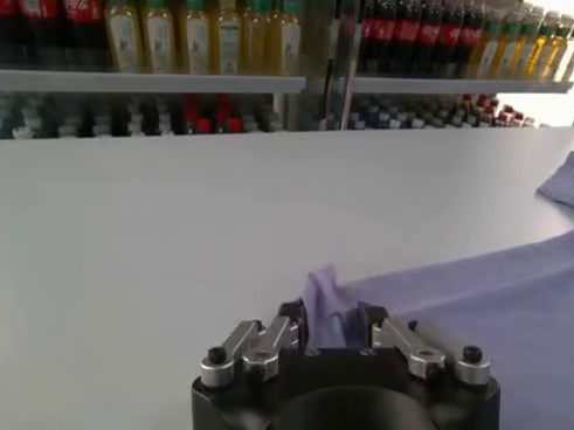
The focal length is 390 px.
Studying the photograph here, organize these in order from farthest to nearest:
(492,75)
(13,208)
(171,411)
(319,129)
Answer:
(492,75) > (319,129) > (13,208) > (171,411)

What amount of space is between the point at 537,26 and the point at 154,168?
4.148ft

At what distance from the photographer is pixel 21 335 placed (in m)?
0.207

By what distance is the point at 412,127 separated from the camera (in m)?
1.158

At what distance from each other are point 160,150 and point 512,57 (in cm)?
119.0

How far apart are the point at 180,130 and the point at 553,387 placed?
941 mm

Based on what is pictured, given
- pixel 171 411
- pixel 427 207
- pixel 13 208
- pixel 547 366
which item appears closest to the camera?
pixel 171 411

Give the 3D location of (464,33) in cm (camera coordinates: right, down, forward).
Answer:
(50.4, -51.3, 106.5)

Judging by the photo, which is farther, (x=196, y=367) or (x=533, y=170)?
(x=533, y=170)

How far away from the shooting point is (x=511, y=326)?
0.773 ft

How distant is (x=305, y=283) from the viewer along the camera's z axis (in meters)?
0.257

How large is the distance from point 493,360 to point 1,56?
960 mm

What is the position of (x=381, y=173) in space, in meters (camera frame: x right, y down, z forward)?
(0.100, -0.043, 0.400)

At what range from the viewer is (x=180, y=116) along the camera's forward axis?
1.039m

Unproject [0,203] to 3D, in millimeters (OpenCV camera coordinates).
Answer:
(-214, -8, 300)

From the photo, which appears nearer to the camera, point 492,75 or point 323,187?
point 323,187

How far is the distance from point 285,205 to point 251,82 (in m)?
0.666

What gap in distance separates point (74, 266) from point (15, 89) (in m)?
0.732

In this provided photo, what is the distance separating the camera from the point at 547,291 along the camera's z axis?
0.263 m

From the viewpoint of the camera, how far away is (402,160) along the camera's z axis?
0.433 metres

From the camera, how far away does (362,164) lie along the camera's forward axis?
0.414 metres

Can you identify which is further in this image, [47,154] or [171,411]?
[47,154]

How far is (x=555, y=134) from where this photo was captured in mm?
564
